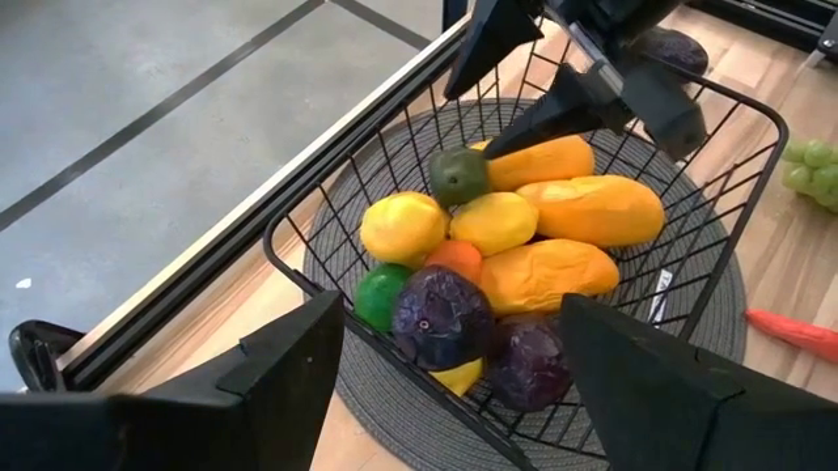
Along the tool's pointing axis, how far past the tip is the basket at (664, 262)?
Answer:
23.6 cm
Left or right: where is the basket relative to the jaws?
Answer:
right
